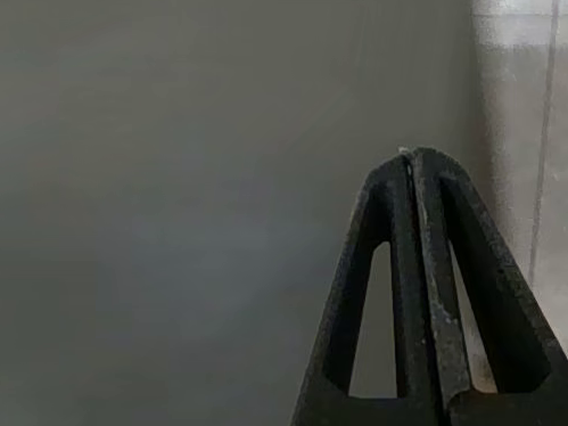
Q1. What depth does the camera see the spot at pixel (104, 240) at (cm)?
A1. 30.7 cm

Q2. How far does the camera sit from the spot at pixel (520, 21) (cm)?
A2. 115.8 cm

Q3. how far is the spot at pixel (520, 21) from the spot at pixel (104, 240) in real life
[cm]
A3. 101.8 cm

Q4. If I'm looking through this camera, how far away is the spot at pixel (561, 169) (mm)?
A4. 964 mm

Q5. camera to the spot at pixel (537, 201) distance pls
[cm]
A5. 94.3 cm

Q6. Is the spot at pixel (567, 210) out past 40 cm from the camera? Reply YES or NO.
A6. YES

